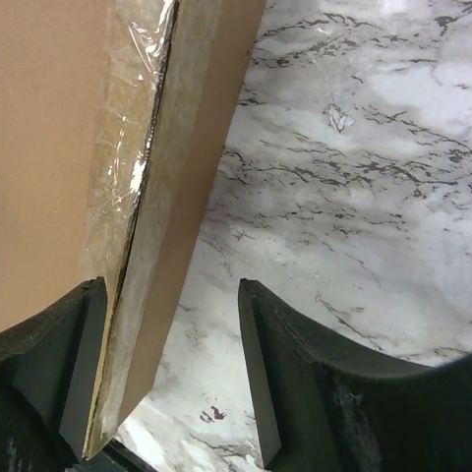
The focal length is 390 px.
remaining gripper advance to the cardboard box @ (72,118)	46 millimetres
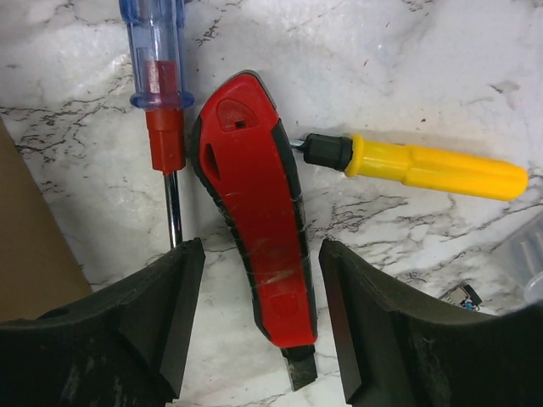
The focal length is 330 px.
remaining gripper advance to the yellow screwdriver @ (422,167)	21 millimetres
